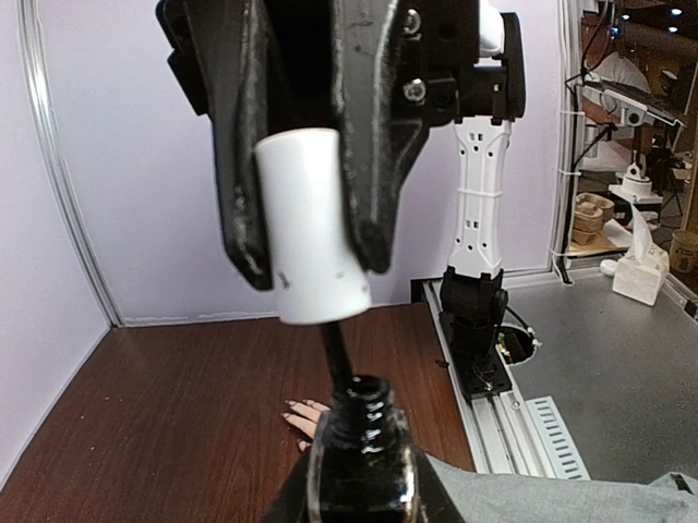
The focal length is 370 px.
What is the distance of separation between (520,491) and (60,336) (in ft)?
2.732

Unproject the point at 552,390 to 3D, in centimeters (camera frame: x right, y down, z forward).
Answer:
(26.7, 16.2, 44.1)

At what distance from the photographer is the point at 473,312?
0.449 meters

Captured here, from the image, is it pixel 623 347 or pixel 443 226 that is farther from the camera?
pixel 443 226

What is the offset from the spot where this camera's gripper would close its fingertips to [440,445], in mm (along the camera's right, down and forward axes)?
(97, 154, 309)

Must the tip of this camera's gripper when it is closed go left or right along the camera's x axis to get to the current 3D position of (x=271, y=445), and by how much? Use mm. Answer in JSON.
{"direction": "left", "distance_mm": 114}

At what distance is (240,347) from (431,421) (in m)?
0.358

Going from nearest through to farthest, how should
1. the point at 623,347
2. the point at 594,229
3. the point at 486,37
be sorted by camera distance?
the point at 486,37 < the point at 623,347 < the point at 594,229

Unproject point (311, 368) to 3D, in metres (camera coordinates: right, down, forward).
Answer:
(-0.073, 0.148, 0.552)

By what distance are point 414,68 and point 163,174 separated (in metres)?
0.666

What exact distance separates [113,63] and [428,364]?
77.6 centimetres

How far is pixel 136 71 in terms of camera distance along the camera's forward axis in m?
0.521

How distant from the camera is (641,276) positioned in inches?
21.56

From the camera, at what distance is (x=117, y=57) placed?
50.3 centimetres

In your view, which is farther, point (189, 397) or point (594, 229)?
point (594, 229)

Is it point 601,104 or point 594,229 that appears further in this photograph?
point 594,229

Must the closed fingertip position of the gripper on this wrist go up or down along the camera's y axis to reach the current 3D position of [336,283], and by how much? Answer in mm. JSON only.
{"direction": "up", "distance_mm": 51}

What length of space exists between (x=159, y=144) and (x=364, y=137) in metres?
0.687

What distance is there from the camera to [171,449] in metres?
0.423

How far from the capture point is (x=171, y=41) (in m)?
0.087

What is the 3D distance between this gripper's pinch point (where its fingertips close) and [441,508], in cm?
3.7

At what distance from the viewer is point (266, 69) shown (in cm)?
6.7

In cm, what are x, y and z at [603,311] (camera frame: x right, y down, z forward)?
(44.8, 7.0, 56.8)

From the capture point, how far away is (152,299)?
2.425 feet

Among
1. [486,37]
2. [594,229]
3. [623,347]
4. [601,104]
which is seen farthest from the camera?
[594,229]

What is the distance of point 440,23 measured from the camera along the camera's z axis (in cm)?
9.3

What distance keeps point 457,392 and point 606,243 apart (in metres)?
0.618
